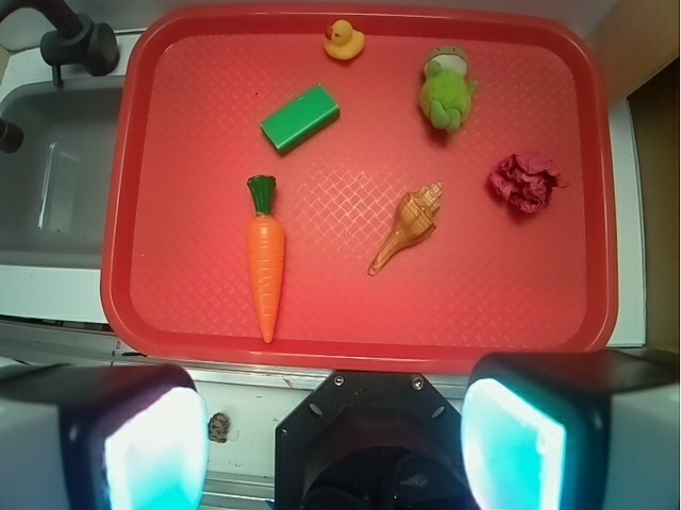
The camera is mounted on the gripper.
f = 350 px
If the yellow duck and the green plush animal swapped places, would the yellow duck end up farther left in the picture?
no
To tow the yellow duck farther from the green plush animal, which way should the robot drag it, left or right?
left
